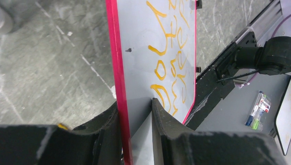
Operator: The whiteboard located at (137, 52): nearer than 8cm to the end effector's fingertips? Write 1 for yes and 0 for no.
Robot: 1
